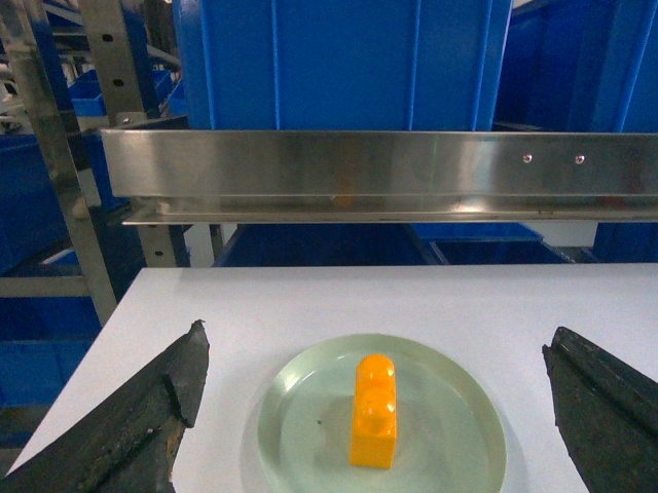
The scene depth at the orange-yellow two-stud plastic brick at (375, 412) is 27.7 cm.
Seen from the camera, the spot at (489, 46) lies at a depth of 39.5 cm.
The orange-yellow two-stud plastic brick at (375, 412) and the spot at (418, 417) are 7.1 cm apart.
Looking through the camera, the spot at (132, 111) is about 54.1 cm away.
In this image, the depth of the spot at (422, 17) is roughly 38.2 cm.
The photo places the spot at (286, 333) at a depth of 41.9 cm.
